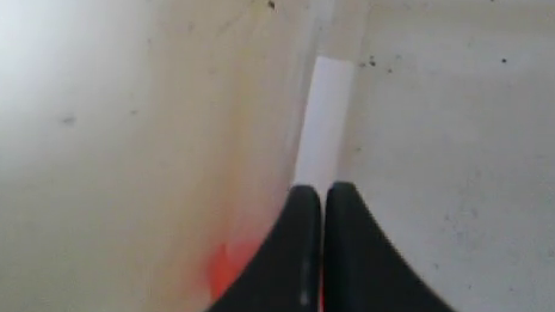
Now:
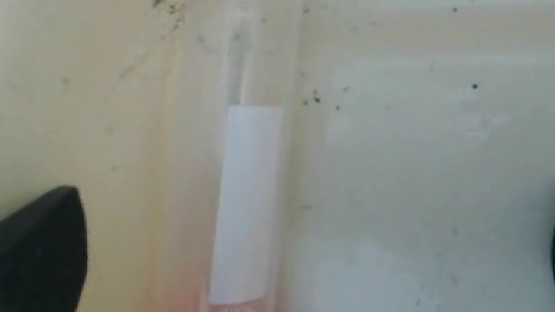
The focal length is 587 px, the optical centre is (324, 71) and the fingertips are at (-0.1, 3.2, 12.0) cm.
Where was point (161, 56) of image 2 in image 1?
[249, 17]
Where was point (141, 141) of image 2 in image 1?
[230, 84]
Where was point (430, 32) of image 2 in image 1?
[470, 16]
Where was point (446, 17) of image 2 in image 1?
[485, 5]
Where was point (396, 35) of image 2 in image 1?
[442, 15]
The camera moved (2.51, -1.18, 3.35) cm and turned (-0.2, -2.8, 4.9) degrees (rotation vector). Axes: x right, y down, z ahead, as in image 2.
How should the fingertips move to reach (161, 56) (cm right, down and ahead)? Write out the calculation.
Same point in image 1: (249, 17)
Lens distortion: small
With the camera's turn undone = (249, 17) rotated by (0.2, 2.8, -4.9) degrees = (274, 21)
Shift in x = 274 - 161 = 113 px
Pixels from centre = 274 - 324 = -50 px
Depth = (focal length * move right - pixels from centre * move ahead) / shift = (587 * 2.51 - (-50) * 3.35) / 113 = (1473.37 - (-167.5)) / 113 = 1640.87 / 113 = 14.5 cm
Right of the camera = (x - centre x) * depth / focal length = (161 - 324) * 14.5 / 587 = -4.0 cm
Down from the camera = (y - centre y) * depth / focal length = (56 - 71) * 14.5 / 587 = -0.4 cm
From the fingertips = (right, down, depth) - fingertips = (-4.0, -0.4, 14.5) - (-0.1, 3.2, 12.0) = (-3.9, -3.6, 2.5) cm
Would the fingertips close on that exact spot? no
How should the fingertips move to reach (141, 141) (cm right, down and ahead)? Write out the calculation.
Same point in image 1: (230, 84)
Lens distortion: small
With the camera's turn undone = (230, 84) rotated by (0.2, 2.8, -4.9) degrees = (261, 89)
Shift in x = 261 - 141 = 120 px
Pixels from centre = 261 - 324 = -63 px
Depth = (focal length * move right - pixels from centre * move ahead) / shift = (587 * 2.51 - (-63) * 3.35) / 120 = (1473.37 - (-211.05)) / 120 = 1684.42 / 120 = 14.0 cm
Right of the camera = (x - centre x) * depth / focal length = (141 - 324) * 14.0 / 587 = -4.4 cm
Down from the camera = (y - centre y) * depth / focal length = (141 - 71) * 14.0 / 587 = 1.7 cm
From the fingertips = (right, down, depth) - fingertips = (-4.4, 1.7, 14.0) - (-0.1, 3.2, 12.0) = (-4.3, -1.5, 2.0) cm
Would the fingertips close on that exact spot? no
